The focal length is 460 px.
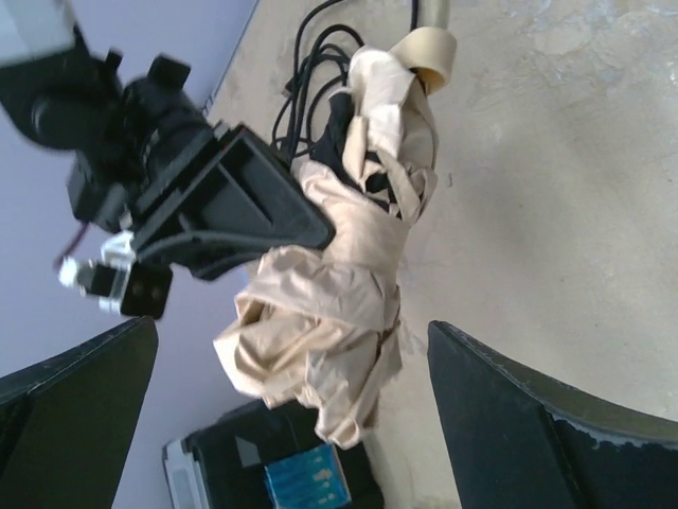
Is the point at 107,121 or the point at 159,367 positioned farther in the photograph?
the point at 159,367

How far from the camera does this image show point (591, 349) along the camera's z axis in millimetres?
355

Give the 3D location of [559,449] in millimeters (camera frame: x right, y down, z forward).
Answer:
(35, 30, 73)

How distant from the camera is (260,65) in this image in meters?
0.703

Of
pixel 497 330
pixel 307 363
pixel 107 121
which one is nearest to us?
pixel 307 363

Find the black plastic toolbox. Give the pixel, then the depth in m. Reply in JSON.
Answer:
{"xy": [213, 467], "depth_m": 0.467}

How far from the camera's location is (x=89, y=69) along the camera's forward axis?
248 millimetres

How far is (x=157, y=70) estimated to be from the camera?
316 mm

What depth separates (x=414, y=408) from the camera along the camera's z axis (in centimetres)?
50.5

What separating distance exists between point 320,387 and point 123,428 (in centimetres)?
9.4

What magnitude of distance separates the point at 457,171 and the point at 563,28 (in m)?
0.138

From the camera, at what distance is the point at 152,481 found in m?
0.598

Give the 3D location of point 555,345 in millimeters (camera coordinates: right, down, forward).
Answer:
(174, 73, 377)

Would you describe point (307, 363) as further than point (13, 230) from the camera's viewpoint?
No

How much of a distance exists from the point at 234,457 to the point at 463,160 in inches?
14.97

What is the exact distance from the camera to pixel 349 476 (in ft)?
1.744

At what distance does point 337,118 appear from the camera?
235 millimetres

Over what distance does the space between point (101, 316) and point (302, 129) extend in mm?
403
